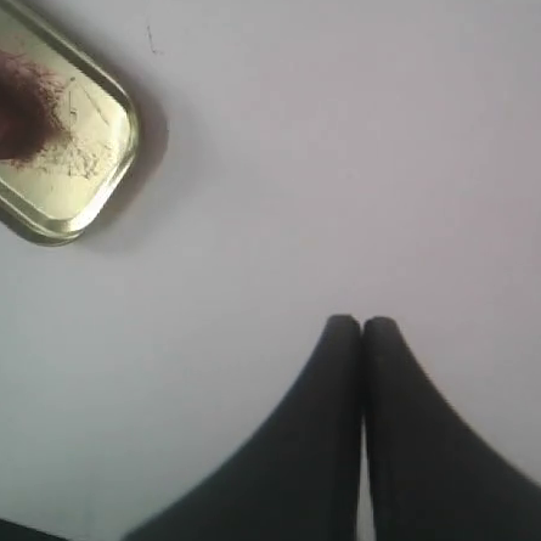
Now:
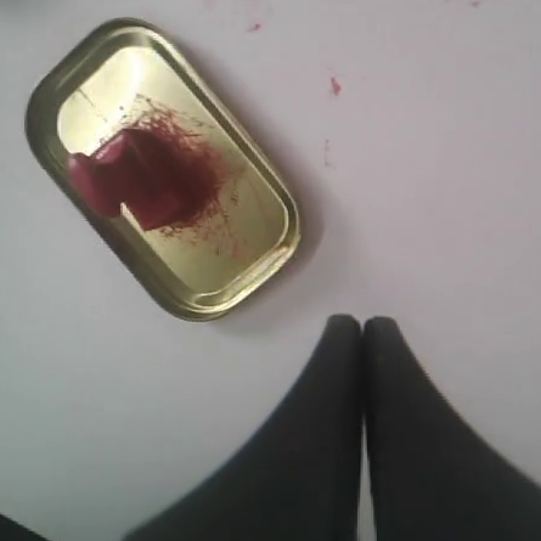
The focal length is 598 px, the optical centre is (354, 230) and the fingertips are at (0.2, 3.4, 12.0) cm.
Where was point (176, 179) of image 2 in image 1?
[10, 105]
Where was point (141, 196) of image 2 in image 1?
out of view
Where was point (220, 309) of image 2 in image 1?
[78, 228]
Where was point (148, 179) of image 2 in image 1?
out of view
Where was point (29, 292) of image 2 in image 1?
out of view
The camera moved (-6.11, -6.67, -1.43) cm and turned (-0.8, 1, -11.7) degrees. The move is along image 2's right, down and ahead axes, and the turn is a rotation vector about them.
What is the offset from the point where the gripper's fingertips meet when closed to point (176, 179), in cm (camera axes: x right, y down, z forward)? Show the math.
Same point in image 1: (10, 105)
Lens distortion: small
Without the rotation = (10, 105) rotated by (0.8, -1, 11.7) degrees = (29, 26)
Shift in y = 26 − 179 = -153 px
Pixels from centre = 26 − 230 = -204 px
Depth = (focal length × move down − pixels from centre × move ahead) / shift = (598 × (-6.67) − (-204) × (-1.43)) / (-153) = (-3988.66 − 291.72) / (-153) = -4280.38 / (-153) = 28.0 cm
Right of the camera = (x − centre x) × depth / focal length = (176 − 354) × 28.0 / 598 = -8.3 cm
Down from the camera = (y − centre y) × depth / focal length = (179 − 230) × 28.0 / 598 = -2.4 cm
Offset = (right, down, depth) − fingertips = (-8.3, -2.4, 28.0) − (0.2, 3.4, 12.0) = (-8.5, -5.8, 16.0) cm
Is that point where the fingertips would close? no
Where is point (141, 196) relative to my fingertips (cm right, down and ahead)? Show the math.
Same point in image 1: out of view, so can't triangulate
Depth ≈ 26.3 cm
Right of the camera = (x − centre x) × depth / focal length = (141 − 354) × 26.3 / 598 = -9.4 cm
Down from the camera = (y − centre y) × depth / focal length = (196 − 230) × 26.3 / 598 = -1.5 cm
Offset = (right, down, depth) − fingertips = (-9.4, -1.5, 26.3) − (0.2, 3.4, 12.0) = (-9.6, -4.9, 14.3) cm
Is that point where the fingertips would close? no
